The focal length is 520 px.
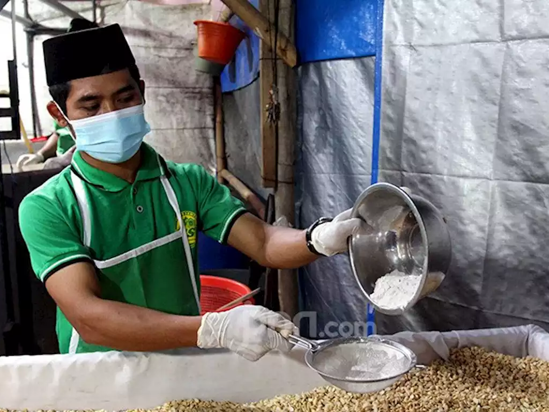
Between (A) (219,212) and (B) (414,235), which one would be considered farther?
(A) (219,212)

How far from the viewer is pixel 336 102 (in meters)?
2.47

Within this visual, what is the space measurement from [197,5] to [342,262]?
4.21 metres

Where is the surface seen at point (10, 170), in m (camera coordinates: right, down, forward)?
(-1.60, -0.22, 3.19)

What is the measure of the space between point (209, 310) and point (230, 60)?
258 cm

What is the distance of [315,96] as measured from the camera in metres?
2.62

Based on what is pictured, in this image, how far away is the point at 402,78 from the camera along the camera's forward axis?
6.70ft

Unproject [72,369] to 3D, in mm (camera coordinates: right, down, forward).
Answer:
(-591, 478, 1536)

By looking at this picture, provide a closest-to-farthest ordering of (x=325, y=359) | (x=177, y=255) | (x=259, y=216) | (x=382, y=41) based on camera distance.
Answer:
(x=325, y=359) < (x=177, y=255) < (x=382, y=41) < (x=259, y=216)

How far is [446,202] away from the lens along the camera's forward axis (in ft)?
6.41

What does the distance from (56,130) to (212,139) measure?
203 cm

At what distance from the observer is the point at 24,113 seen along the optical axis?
6232 mm

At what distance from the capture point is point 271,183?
288 cm

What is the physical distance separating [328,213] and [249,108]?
1.92 m

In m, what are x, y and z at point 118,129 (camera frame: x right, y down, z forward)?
(-0.48, -0.24, 1.62)

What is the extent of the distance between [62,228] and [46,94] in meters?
5.34

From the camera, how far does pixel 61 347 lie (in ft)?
5.76

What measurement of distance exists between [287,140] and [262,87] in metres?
0.30

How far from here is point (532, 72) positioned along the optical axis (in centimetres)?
161

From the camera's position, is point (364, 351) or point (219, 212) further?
point (219, 212)

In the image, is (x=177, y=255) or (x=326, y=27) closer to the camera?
(x=177, y=255)

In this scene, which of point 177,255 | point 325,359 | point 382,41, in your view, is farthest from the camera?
point 382,41

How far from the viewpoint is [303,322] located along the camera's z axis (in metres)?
3.04
